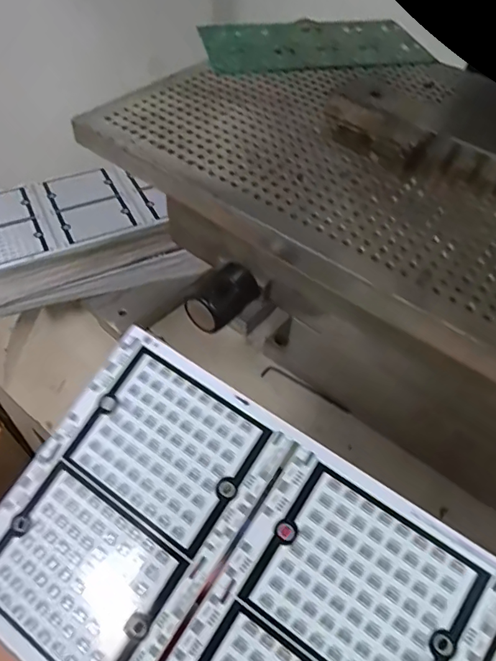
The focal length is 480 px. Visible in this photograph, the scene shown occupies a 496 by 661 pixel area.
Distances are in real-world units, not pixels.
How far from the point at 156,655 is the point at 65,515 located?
57mm

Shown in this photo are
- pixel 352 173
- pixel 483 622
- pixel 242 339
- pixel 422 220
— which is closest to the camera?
pixel 483 622

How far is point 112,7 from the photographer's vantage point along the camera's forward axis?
795mm

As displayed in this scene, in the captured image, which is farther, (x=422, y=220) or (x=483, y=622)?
(x=422, y=220)

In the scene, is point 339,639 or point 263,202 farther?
point 263,202

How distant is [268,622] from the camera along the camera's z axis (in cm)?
15.6

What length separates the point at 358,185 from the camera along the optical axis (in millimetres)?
337

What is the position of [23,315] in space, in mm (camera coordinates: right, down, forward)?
(-247, -16, 528)

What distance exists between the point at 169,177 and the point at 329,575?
27.4cm

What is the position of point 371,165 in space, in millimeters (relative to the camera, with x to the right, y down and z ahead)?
(90, -121, 352)

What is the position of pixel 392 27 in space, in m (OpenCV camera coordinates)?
(0.162, -0.340, 0.540)

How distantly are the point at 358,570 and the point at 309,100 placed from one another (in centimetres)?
37.9

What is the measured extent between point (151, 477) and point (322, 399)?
0.953ft

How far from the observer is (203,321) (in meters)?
0.32

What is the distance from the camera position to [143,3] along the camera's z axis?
848mm

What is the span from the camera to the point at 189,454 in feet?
0.58

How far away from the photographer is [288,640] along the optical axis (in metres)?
0.15

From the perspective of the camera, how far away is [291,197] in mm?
324

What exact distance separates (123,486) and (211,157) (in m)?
0.25

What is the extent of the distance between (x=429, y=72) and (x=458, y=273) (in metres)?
0.28

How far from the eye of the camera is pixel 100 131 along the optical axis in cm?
35.5

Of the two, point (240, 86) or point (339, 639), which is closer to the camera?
point (339, 639)

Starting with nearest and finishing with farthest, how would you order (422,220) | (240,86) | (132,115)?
(422,220) → (132,115) → (240,86)
